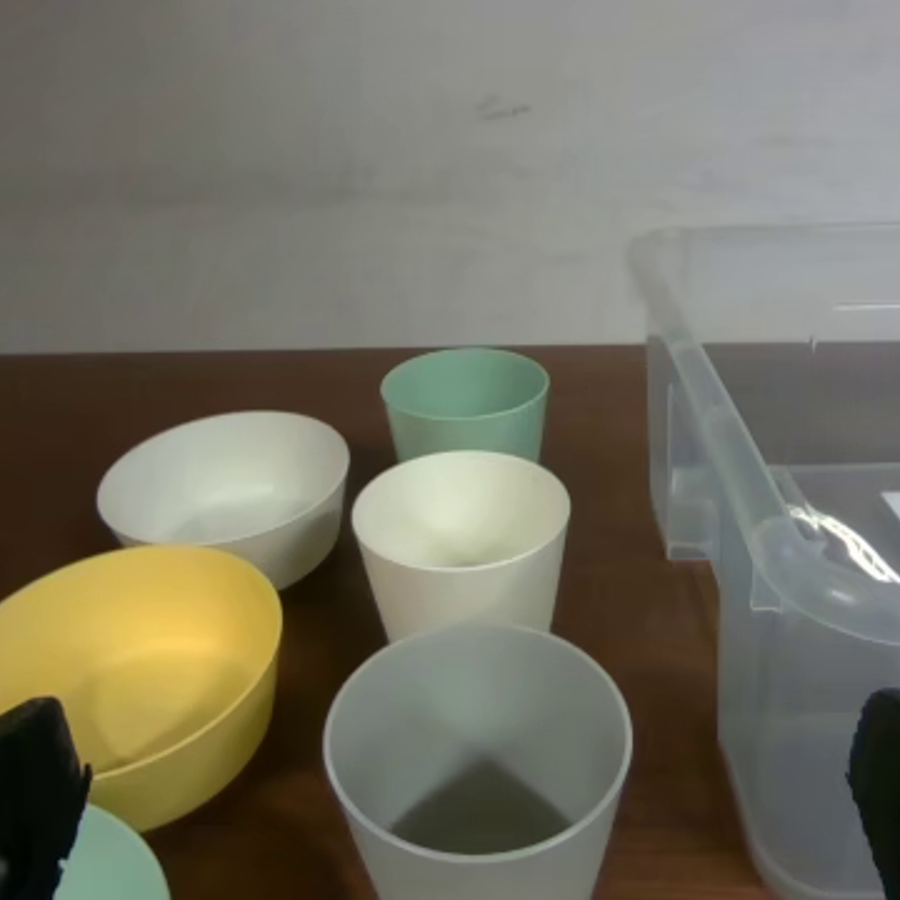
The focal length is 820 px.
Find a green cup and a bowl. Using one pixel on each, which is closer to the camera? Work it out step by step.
Green cup: at (463, 396), depth ≈ 41.0 cm
Bowl: at (136, 636), depth ≈ 34.2 cm
Depths: 34.2 < 41.0
Answer: bowl
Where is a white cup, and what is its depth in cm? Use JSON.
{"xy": [458, 516], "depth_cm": 33.1}
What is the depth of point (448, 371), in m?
0.407
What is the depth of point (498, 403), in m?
0.408
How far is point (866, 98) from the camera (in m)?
0.531
